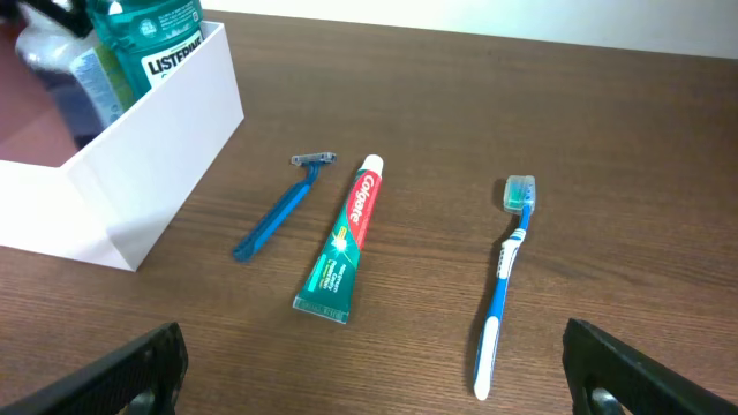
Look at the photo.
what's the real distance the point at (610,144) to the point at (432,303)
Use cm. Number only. 27.4
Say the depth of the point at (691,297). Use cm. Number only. 25.8
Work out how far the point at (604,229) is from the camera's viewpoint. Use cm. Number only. 29.8
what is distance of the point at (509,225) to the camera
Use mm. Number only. 298
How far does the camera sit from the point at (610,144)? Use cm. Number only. 37.8
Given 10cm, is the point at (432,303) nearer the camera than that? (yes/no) No.
